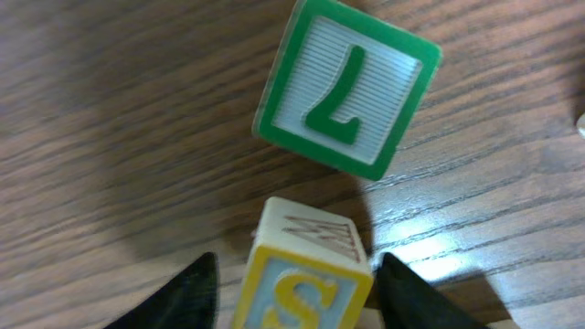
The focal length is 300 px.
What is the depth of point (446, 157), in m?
0.094
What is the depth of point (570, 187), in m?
0.095
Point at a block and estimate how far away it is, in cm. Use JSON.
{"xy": [307, 279], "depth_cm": 7.2}
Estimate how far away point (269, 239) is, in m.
0.072
